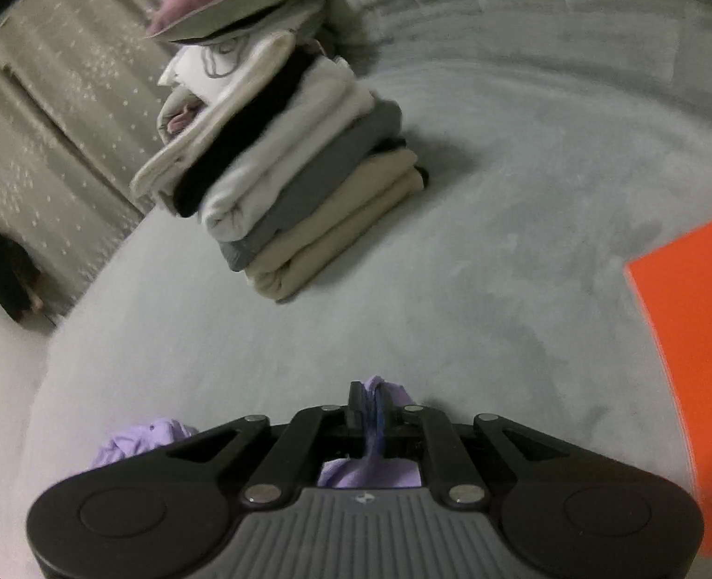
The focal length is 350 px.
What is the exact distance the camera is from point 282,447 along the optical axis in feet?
0.24

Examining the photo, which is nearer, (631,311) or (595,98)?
(631,311)

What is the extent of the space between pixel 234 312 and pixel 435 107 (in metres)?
0.34

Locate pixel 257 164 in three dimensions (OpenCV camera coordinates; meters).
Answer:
(-0.074, -0.095, 0.245)

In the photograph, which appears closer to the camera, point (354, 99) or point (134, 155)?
point (354, 99)

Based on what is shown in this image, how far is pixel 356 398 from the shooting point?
0.374 ft

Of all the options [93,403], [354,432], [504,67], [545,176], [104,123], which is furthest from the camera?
[104,123]

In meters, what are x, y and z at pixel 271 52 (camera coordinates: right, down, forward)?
(-0.063, -0.175, 0.207)

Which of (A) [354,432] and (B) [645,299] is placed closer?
(A) [354,432]

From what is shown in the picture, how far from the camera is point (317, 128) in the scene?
0.826 ft

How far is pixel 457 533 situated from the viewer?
0.143ft

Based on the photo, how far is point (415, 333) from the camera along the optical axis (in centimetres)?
21.4

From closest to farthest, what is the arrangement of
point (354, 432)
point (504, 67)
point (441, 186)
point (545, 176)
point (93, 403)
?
point (354, 432), point (545, 176), point (441, 186), point (504, 67), point (93, 403)

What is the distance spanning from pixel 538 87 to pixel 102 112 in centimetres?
256.5

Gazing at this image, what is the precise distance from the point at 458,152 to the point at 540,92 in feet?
0.39

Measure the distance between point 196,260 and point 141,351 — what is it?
0.17 m

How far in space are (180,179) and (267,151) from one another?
7.8 cm

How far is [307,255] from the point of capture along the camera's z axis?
0.31 m

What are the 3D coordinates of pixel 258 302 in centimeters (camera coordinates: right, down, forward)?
(-10.0, 1.3, 34.8)

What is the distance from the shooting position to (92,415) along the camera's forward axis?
0.46 meters

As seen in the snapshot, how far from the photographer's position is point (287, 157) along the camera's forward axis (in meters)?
0.26

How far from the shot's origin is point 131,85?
167.4 cm

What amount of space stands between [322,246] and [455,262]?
0.417ft
